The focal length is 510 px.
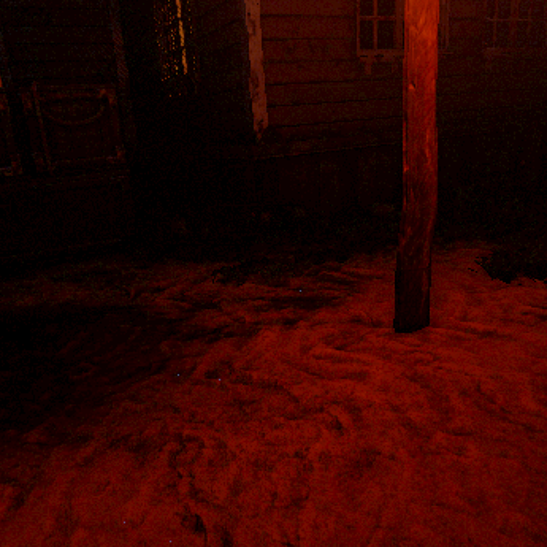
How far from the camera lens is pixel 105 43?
7.24 m

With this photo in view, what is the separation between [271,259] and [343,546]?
11.6 feet

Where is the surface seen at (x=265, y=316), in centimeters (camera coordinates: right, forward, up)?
(-7, 348, -31)

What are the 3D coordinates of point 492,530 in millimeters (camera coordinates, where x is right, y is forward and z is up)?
(677, 1577, -806)

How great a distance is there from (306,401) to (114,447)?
88cm

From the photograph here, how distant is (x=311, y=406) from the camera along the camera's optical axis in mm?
2326

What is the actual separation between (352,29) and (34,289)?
438cm

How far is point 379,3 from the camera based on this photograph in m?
18.9

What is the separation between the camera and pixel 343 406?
233 cm

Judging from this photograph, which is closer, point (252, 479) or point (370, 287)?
point (252, 479)

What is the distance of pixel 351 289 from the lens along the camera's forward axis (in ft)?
13.0

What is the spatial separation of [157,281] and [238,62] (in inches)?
103

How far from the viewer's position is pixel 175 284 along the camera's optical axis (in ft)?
14.1

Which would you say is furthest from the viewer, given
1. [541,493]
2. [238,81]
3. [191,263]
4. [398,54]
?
[398,54]

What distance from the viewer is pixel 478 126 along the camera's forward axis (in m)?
7.03

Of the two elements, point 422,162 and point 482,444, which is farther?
point 422,162

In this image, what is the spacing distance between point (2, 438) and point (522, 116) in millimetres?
7754

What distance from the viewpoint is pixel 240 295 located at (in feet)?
13.1

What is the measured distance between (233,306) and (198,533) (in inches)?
83.7

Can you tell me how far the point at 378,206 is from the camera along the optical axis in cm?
621

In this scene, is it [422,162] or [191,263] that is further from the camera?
[191,263]

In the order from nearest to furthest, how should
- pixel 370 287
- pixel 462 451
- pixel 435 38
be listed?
pixel 462 451
pixel 435 38
pixel 370 287

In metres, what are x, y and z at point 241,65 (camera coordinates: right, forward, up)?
(-0.36, 5.50, 2.18)
